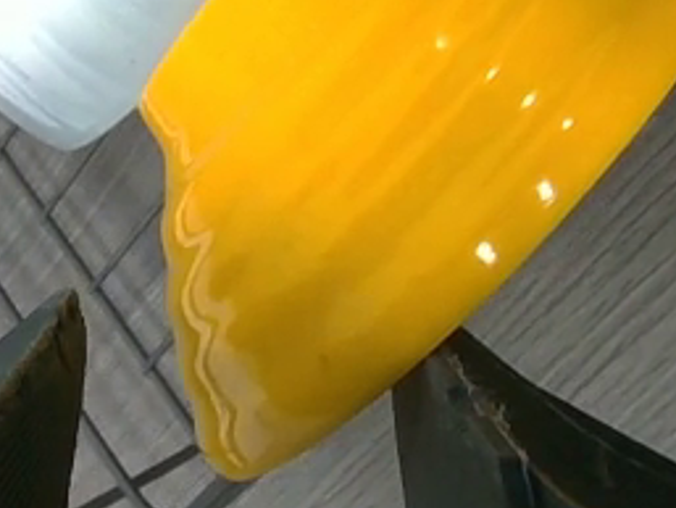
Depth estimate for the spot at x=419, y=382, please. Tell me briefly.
The camera is 0.127 meters from the spot at x=419, y=382.
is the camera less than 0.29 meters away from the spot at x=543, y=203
yes
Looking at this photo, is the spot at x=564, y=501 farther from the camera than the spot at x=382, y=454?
no
